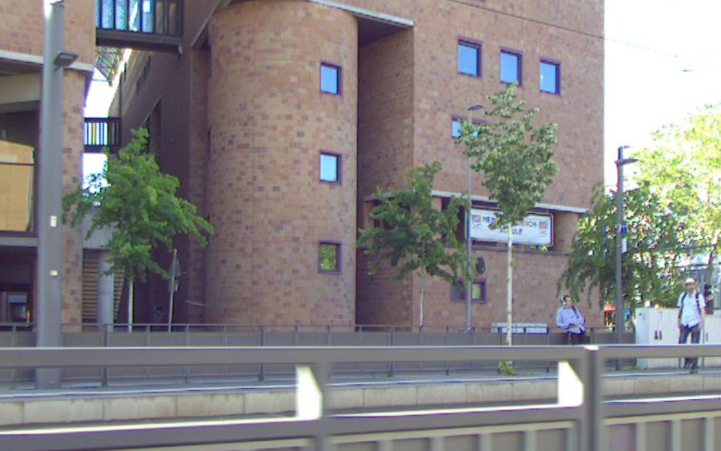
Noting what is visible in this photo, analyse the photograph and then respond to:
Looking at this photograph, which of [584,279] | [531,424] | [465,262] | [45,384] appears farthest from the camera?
[584,279]

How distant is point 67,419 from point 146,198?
45.5ft

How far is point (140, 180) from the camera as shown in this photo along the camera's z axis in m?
23.9

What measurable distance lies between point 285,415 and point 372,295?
91.0ft

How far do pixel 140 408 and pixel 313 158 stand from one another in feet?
78.5

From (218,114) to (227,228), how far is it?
430 cm

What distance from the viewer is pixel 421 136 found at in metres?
38.4

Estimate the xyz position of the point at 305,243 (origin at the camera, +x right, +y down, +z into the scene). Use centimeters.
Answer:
(-213, 66, 3451)

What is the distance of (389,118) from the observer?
3913 centimetres

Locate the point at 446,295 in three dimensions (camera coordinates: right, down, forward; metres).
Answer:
(3.56, 2.86, 38.66)

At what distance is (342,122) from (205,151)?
5.53 metres

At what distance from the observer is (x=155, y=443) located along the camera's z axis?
8717 millimetres

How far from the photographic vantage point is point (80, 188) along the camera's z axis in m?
24.1

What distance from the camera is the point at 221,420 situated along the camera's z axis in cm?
1083

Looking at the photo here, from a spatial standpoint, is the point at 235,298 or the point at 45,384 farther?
the point at 235,298

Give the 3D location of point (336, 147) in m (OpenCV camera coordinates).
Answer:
(-0.99, -2.86, 35.72)

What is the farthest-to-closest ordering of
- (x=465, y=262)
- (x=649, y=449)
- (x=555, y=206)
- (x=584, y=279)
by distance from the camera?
(x=555, y=206), (x=584, y=279), (x=465, y=262), (x=649, y=449)

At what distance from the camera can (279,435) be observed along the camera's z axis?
9.60 m

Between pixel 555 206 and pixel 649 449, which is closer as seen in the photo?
pixel 649 449

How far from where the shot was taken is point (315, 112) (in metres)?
35.1

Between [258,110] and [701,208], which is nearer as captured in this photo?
[258,110]

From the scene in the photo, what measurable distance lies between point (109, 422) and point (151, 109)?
144ft

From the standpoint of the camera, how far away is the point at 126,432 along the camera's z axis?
9.79 meters
